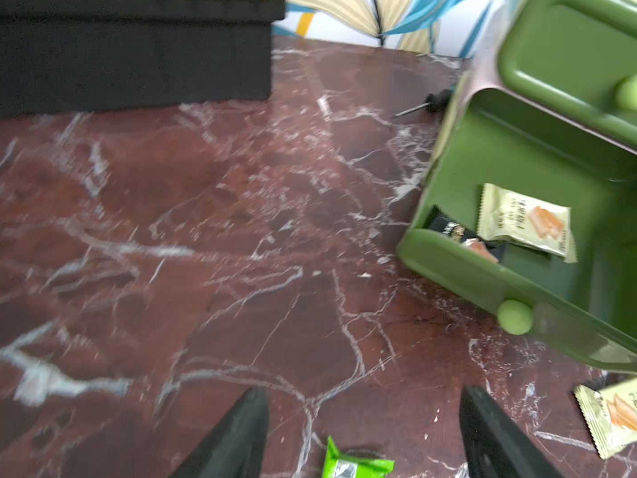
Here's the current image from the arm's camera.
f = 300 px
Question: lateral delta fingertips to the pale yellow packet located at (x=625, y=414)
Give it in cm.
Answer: Right by 24.2 centimeters

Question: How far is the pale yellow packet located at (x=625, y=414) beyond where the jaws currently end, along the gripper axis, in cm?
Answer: 11.2 centimeters

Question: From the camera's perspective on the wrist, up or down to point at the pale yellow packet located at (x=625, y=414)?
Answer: Down

